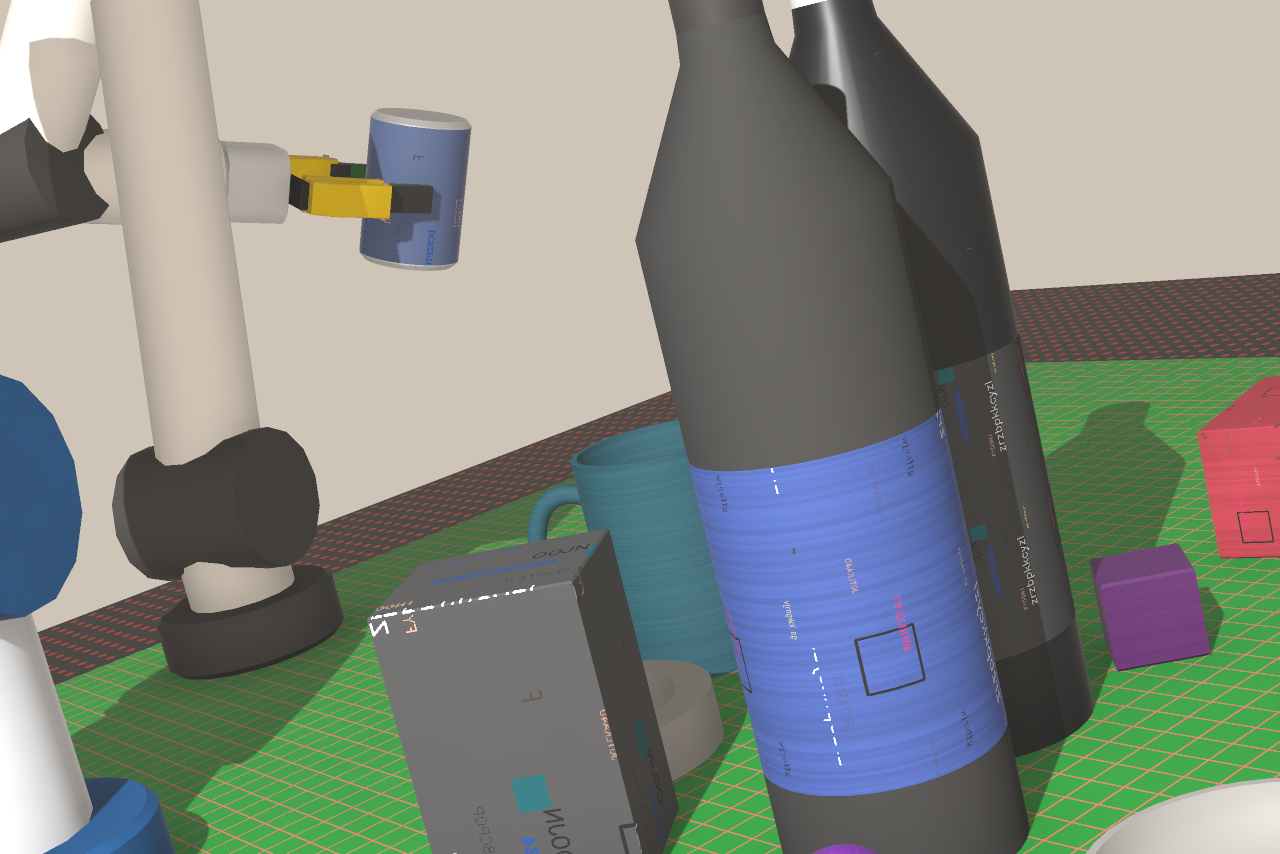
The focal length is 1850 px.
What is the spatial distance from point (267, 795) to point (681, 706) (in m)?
0.220

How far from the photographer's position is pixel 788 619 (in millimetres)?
607

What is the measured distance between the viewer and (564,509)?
1.310 meters

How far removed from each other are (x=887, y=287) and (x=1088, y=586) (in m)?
0.343

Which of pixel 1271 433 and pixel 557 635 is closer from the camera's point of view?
pixel 557 635

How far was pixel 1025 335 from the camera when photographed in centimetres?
580.6

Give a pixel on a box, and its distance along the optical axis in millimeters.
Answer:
(526, 702), 668 millimeters

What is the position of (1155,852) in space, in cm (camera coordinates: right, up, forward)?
(16.1, -13.3, 57.7)

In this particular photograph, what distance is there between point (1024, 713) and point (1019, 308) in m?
5.726

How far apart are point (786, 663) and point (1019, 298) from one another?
237.73 inches

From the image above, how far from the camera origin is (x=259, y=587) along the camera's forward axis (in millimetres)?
1107

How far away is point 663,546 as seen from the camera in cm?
87.3

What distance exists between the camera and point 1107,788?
0.666m

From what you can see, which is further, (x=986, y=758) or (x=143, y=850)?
(x=143, y=850)

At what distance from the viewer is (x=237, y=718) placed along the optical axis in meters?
1.006

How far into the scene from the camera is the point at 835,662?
604mm

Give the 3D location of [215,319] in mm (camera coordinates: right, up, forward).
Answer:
(-253, 64, 1101)

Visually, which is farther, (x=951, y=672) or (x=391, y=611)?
(x=391, y=611)
